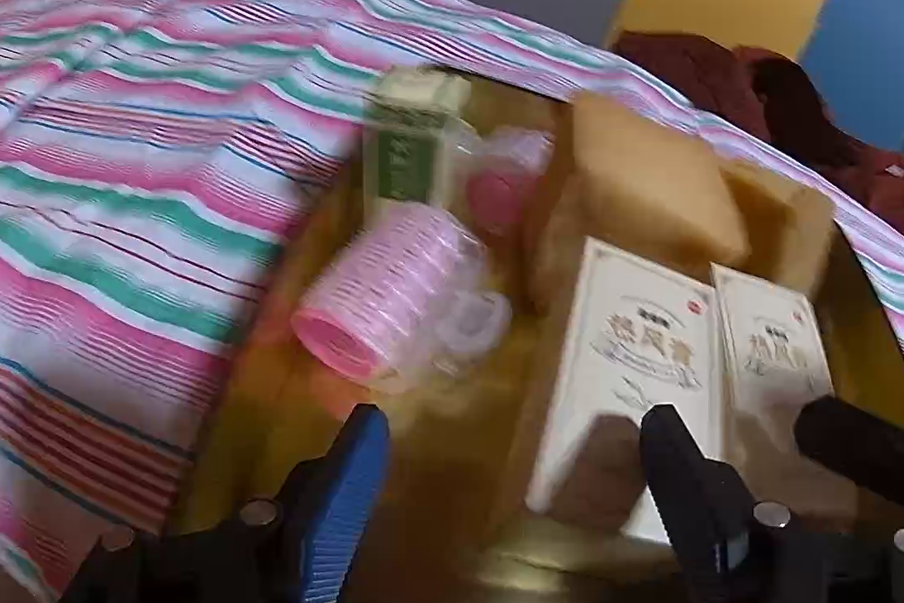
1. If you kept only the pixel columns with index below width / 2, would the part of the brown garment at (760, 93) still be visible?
No
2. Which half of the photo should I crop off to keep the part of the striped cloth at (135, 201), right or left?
Right
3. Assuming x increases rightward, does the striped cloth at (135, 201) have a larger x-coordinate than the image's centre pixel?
No
